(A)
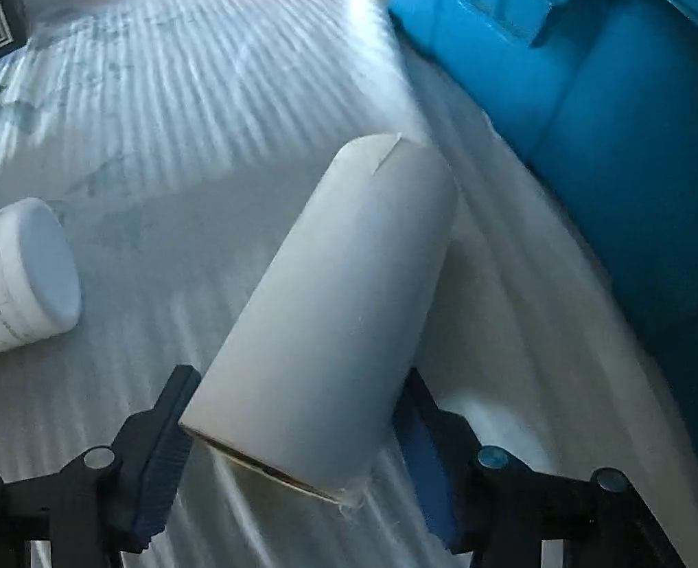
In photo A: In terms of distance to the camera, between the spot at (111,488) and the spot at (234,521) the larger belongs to the spot at (234,521).
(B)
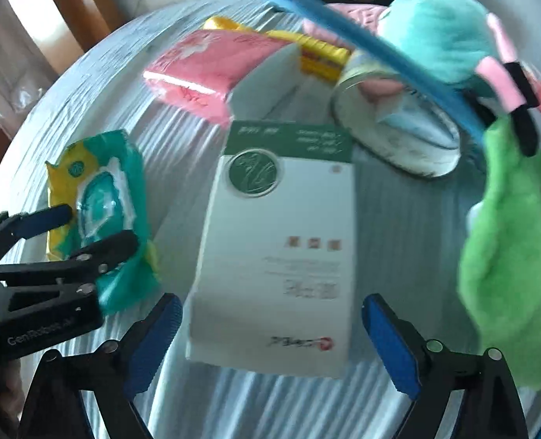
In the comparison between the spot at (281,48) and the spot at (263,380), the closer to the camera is the spot at (263,380).
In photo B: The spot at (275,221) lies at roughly 11 centimeters from the camera.
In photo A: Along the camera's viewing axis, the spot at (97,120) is 17 centimeters out.
